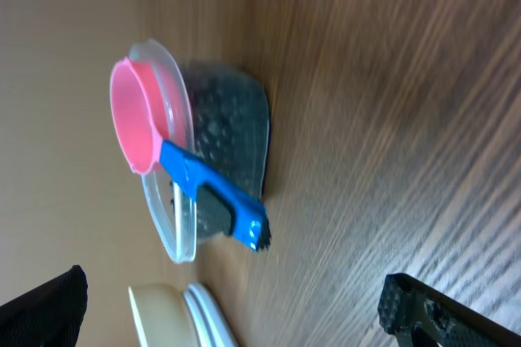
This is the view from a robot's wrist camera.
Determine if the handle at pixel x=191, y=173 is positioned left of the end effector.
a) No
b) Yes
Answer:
b)
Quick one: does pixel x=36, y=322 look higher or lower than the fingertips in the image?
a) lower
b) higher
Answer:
a)
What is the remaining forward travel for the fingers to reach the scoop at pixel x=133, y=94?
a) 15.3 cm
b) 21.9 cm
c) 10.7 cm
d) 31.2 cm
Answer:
a)
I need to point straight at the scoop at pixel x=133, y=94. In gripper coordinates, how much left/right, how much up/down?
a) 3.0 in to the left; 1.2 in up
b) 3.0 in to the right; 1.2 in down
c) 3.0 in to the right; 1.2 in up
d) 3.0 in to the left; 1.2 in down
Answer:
a)
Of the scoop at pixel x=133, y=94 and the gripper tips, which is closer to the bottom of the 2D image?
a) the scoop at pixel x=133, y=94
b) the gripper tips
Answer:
b)
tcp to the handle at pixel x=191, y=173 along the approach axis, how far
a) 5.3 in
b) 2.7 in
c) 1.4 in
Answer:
b)
